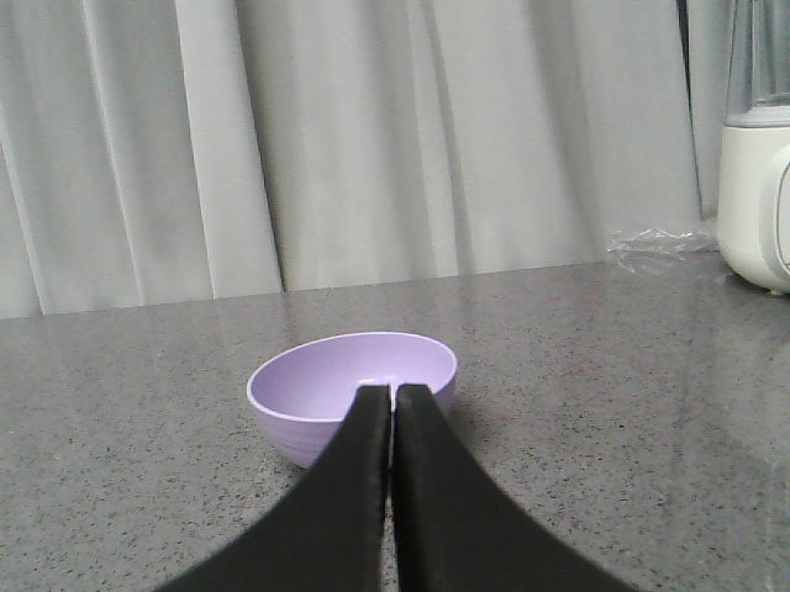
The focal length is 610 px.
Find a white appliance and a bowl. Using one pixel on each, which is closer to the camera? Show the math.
White appliance: pixel (756, 186), depth ≈ 58.1 cm
Bowl: pixel (325, 392), depth ≈ 43.8 cm
Comparison: 43.8 < 58.1
Answer: bowl
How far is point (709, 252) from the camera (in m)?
0.796
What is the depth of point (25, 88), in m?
0.761
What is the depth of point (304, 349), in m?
0.443
